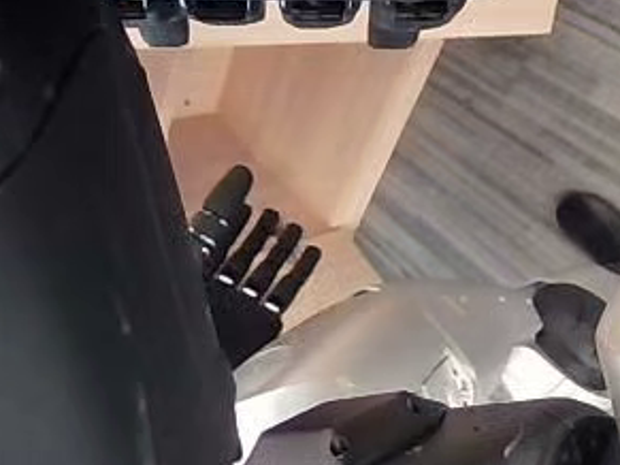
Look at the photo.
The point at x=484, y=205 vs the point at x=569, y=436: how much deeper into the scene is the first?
0.791 meters.
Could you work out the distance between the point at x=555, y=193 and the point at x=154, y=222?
roughly 0.884 meters
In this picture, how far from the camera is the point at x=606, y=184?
The point at x=606, y=184 sits about 0.839 meters away.
